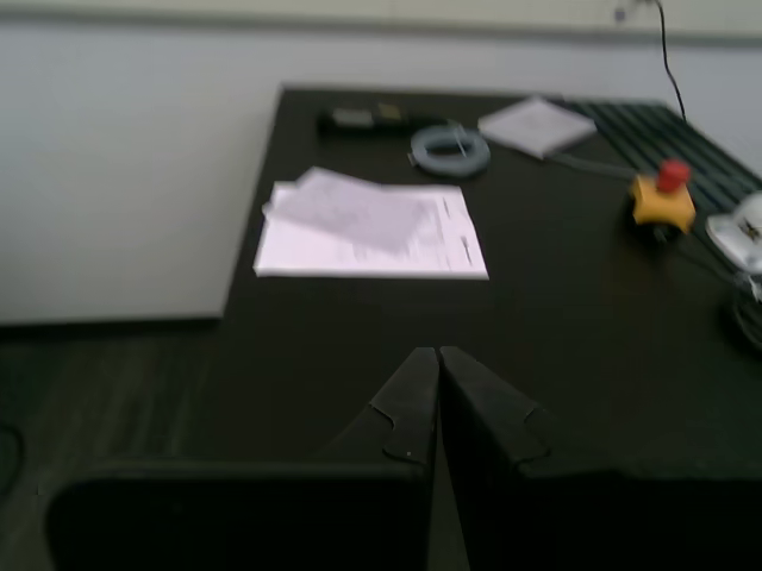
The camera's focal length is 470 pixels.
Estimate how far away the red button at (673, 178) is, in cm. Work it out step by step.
Actual size ≈ 3.5 cm
Edges: (673, 159), (673, 192)
Apparent size = 192 - 159 = 33 px
Depth = focal length * actual size / apparent size = 470 * 3.5 / 33 = 49.8 cm
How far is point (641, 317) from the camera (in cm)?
39.8
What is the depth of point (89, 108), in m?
0.78
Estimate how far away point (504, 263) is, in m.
0.44
